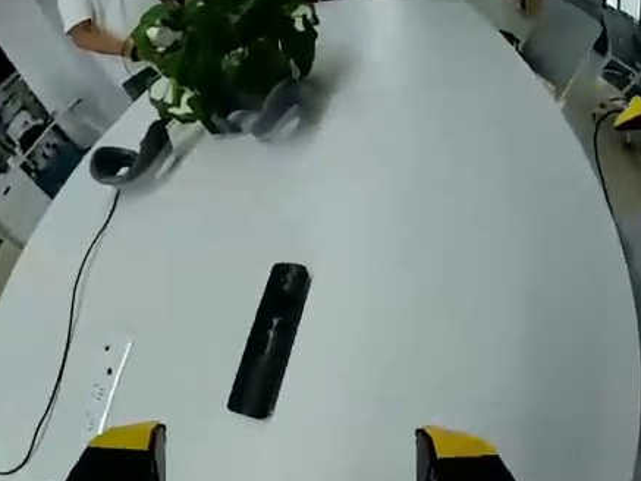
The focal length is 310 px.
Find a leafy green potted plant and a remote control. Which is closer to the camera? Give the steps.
Leafy green potted plant: pixel (242, 37), depth ~ 36.8 cm
Remote control: pixel (270, 340), depth ~ 27.5 cm
Depths: 27.5 < 36.8
Closer to the camera: remote control
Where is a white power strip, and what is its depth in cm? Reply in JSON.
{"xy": [107, 386], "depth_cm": 30.7}
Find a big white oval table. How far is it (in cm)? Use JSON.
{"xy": [440, 219], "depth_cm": 29.5}
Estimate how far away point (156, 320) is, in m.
0.334
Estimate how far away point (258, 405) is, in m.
0.249
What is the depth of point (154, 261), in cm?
38.3
